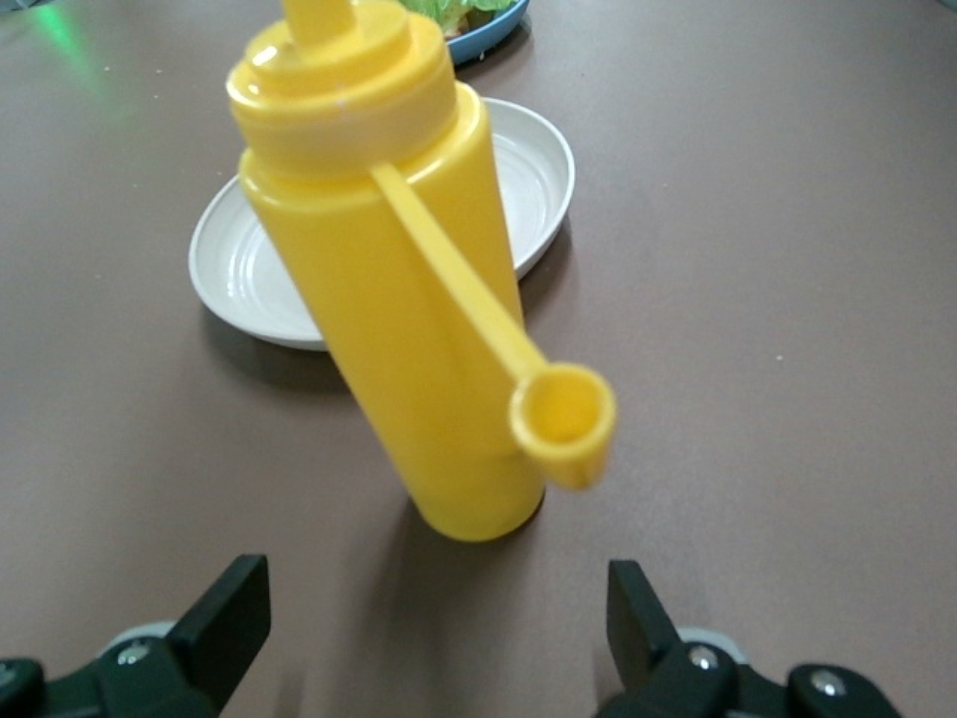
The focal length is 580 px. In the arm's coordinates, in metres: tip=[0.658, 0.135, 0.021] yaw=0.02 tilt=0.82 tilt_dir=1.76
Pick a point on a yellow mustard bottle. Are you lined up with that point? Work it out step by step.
Yellow mustard bottle: at (370, 180)
Spot straight below the gripper: (461, 598)
Offset right in the picture ≈ 0.013 m (measured parallel to the ground, though from here the point appears left of the landing spot)
Offset up in the picture ≈ 0.021 m
Picture right, in the arm's axes = (cos(yaw), sin(yaw)) = (cos(0.02), sin(0.02)) = (1.000, 0.020)
Picture up, in the arm's axes = (-sin(yaw), cos(yaw)) = (-0.020, 1.000)
Move = offset right × picture right + offset up × picture up = 0.013 × (1.000, 0.020) + 0.021 × (-0.020, 1.000) = (0.013, 0.021) m
Goal = tip + move = (0.658, 0.135) + (0.013, 0.021) = (0.671, 0.156) m
Length of the move = √(0.013² + 0.021²) = 0.025 m
Lined up (within 0.02 m)? 0.025 ≥ 0.02, so no
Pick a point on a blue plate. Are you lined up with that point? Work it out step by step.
Blue plate: at (483, 38)
Spot straight below the gripper: (461, 598)
Offset right in the picture ≈ 0.015 m
Offset up in the picture ≈ 0.384 m
Picture right, in the arm's axes = (cos(yaw), sin(yaw)) = (cos(0.02), sin(0.02)) = (1.000, 0.020)
Picture up, in the arm's axes = (-sin(yaw), cos(yaw)) = (-0.020, 1.000)
Move = offset right × picture right + offset up × picture up = 0.015 × (1.000, 0.020) + 0.384 × (-0.020, 1.000) = (0.007, 0.384) m
Goal = tip + move = (0.658, 0.135) + (0.007, 0.384) = (0.665, 0.519) m
Length of the move = √(0.007² + 0.384²) = 0.384 m
Lined up (within 0.02 m)? 0.384 ≥ 0.02, so no
